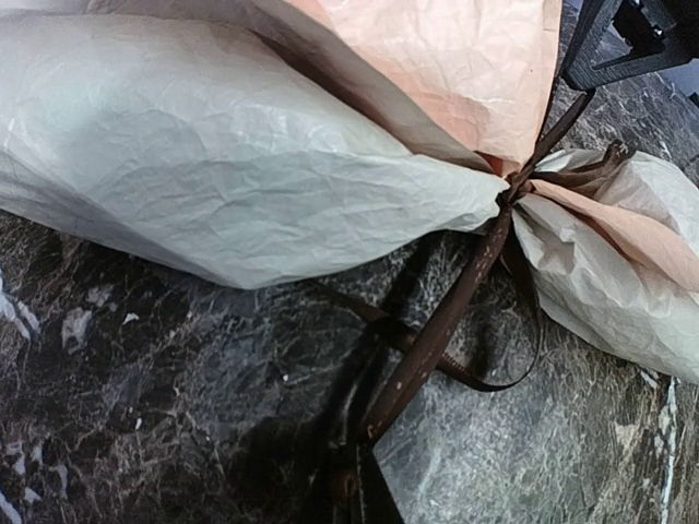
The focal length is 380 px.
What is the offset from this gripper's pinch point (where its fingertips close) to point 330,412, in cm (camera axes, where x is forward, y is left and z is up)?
(1.8, 0.5, 0.8)

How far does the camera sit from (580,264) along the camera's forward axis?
106mm

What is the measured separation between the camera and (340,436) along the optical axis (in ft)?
0.353

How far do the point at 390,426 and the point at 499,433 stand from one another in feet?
0.149

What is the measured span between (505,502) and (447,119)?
123 mm

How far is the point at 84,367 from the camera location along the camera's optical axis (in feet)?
0.335

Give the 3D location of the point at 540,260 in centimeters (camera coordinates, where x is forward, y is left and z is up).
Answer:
(11.5, -6.8, 0.1)

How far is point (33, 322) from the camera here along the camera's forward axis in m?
0.104

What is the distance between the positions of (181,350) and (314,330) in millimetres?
44

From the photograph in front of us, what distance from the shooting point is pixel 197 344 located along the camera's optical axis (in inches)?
4.45

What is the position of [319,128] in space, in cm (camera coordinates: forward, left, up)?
(6.9, 0.4, 2.6)

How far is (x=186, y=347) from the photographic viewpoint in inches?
4.41

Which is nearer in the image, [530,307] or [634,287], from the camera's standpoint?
[634,287]

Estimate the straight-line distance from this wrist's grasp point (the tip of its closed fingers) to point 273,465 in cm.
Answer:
2.5

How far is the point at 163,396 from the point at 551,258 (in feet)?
0.441

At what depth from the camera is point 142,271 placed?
120 millimetres

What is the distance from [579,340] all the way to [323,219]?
12.4cm

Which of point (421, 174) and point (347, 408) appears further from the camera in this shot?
point (347, 408)

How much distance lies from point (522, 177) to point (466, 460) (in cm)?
9.7

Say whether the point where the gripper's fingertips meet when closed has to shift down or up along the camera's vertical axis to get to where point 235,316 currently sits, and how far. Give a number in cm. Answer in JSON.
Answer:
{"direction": "up", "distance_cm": 3.7}

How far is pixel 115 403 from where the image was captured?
10.0 centimetres

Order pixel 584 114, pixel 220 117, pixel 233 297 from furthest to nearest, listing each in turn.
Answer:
pixel 584 114 → pixel 233 297 → pixel 220 117

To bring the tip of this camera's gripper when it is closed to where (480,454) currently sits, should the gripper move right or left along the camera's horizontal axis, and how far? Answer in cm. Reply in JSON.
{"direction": "right", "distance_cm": 4.5}

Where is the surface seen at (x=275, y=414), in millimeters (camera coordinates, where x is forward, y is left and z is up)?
(108, 20, -46)

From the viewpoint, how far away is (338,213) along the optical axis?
0.279ft

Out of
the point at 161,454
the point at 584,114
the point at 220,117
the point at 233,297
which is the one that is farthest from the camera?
the point at 584,114
